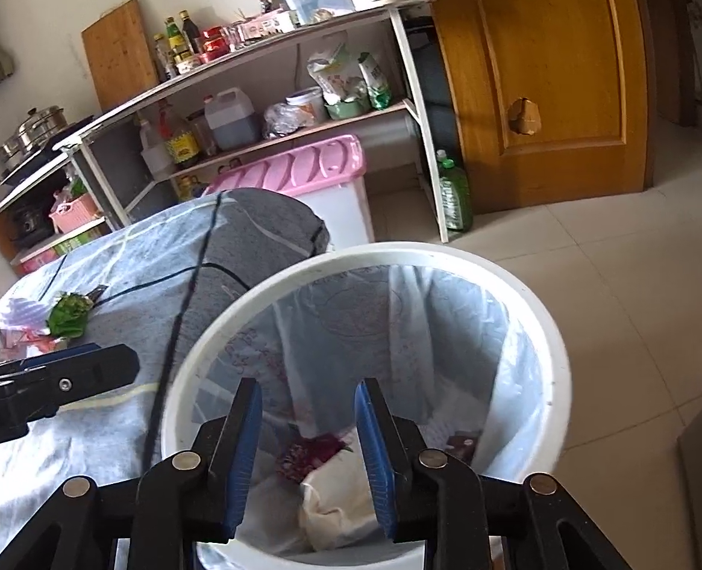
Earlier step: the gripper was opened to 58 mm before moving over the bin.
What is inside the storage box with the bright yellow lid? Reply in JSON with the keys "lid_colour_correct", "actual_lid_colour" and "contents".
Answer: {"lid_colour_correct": false, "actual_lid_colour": "pink", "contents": "not clearly visible"}
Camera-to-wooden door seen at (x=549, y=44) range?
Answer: Approximately 0.828 m.
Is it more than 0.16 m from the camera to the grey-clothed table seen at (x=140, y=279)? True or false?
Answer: true
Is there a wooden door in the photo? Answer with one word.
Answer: Yes
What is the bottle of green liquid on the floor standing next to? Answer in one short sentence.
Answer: It is standing next to a leg of the shelf.
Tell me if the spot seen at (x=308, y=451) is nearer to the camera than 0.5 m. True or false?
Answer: true
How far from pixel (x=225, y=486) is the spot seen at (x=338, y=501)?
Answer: Approximately 0.143 m.
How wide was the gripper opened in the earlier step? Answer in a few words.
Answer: 58 mm
